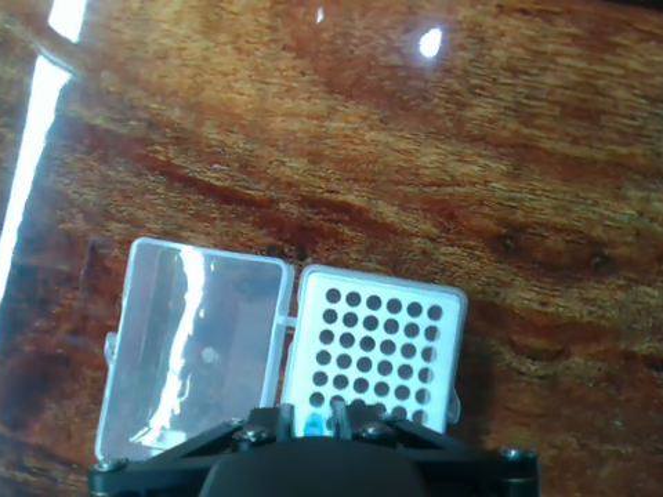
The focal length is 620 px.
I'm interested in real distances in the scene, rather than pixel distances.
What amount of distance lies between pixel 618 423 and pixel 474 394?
3.41 inches

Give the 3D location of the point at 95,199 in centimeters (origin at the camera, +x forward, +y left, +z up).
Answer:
(37.5, 14.2, 3.0)

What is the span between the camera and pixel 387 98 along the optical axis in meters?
0.379

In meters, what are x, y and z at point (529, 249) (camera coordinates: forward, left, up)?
(0.377, -0.119, 0.000)

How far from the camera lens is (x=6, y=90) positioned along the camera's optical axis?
1.234ft

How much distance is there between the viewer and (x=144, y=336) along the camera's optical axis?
0.371 meters

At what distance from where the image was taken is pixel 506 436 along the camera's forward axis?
37.3 centimetres

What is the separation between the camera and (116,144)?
1.234 feet

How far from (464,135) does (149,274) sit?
207 mm

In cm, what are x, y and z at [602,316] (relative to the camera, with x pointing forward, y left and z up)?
(37.6, -16.2, -4.1)

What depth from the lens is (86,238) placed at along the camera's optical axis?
0.374 meters

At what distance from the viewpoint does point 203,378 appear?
371 mm

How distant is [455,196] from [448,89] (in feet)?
0.216

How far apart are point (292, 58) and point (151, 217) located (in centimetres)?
12.9

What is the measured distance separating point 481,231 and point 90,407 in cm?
25.6

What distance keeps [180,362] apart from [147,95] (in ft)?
0.531

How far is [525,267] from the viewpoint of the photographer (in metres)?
0.377

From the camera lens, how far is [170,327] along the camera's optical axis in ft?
1.220
